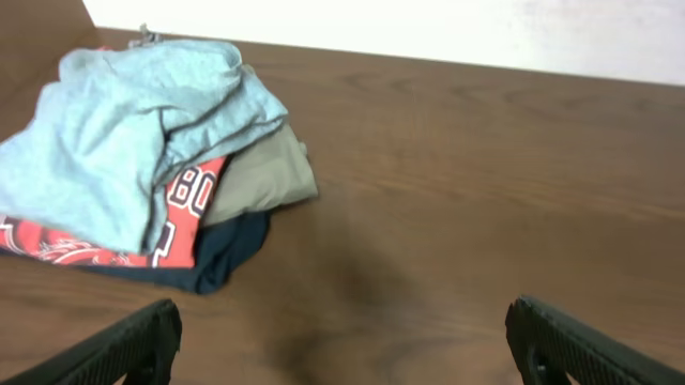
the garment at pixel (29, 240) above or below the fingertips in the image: Above
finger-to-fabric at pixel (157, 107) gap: 28.0 cm
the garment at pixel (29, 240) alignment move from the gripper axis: Left 27.7 cm, down 9.8 cm
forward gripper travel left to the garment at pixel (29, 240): 18.1 cm
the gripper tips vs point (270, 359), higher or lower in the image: Higher
